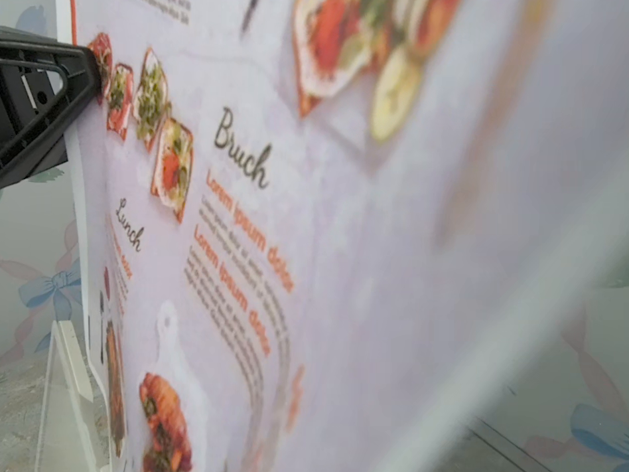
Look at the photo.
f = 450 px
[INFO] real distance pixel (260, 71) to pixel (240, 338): 53 mm.
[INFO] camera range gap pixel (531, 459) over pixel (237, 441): 493 mm.
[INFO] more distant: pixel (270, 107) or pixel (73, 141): Pixel (73, 141).
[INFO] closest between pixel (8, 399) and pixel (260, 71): Pixel (260, 71).
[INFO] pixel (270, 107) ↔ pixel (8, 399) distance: 722 mm.
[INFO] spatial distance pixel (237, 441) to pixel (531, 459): 601 mm.
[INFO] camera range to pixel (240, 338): 96 mm.
